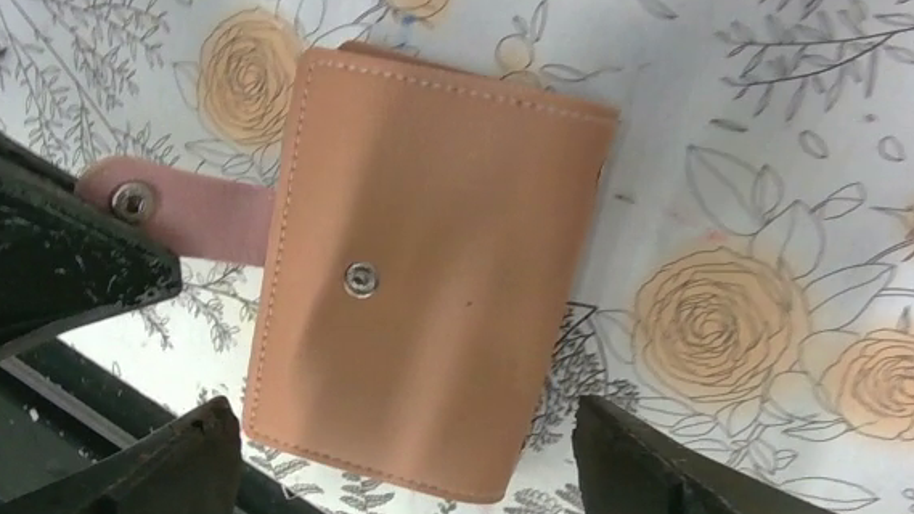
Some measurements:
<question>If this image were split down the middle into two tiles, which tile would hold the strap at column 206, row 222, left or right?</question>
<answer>left</answer>
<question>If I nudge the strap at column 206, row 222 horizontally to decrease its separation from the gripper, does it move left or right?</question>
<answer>right</answer>
